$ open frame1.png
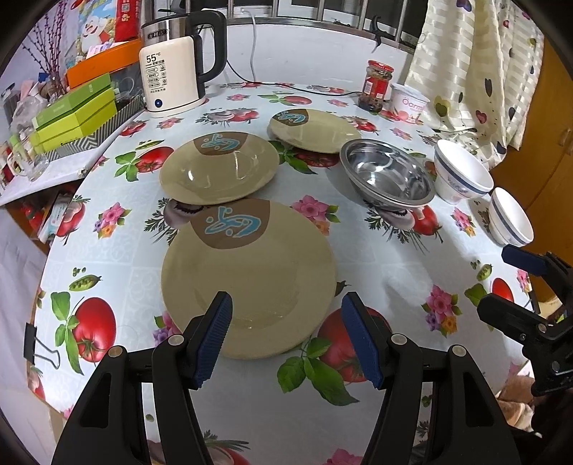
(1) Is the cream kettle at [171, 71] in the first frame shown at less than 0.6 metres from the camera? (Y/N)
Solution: Y.
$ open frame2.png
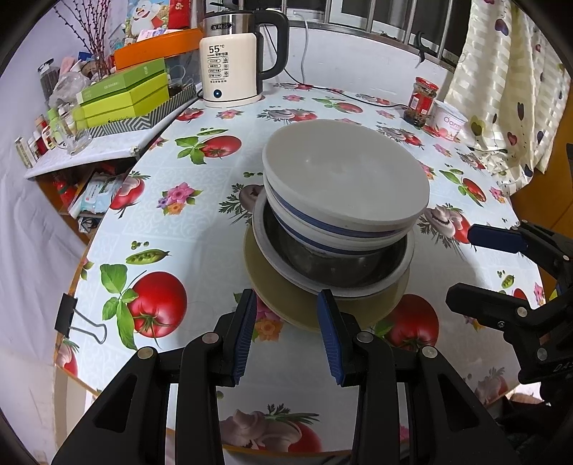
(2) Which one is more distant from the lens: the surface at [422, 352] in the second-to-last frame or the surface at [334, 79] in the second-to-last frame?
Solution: The surface at [334, 79] in the second-to-last frame.
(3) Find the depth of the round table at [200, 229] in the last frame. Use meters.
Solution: Approximately 0.224 metres.
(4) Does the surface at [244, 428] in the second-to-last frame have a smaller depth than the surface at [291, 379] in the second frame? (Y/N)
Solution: Y.
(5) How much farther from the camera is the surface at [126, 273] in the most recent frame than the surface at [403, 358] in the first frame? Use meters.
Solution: 0.124 metres.
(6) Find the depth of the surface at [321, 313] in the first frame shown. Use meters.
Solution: Approximately 0.158 metres.
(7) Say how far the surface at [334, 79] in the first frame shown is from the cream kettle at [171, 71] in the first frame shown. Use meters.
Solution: Approximately 0.534 metres.
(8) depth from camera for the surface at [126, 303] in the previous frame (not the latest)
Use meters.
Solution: Approximately 0.158 metres.
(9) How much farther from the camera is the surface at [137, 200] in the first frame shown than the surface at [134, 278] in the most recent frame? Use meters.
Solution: 0.041 metres.
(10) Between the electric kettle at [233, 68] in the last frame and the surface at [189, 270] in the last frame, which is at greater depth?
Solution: The electric kettle at [233, 68] in the last frame.
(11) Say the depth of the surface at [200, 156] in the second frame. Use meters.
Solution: Approximately 0.298 metres.
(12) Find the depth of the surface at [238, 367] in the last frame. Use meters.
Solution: Approximately 0.070 metres.
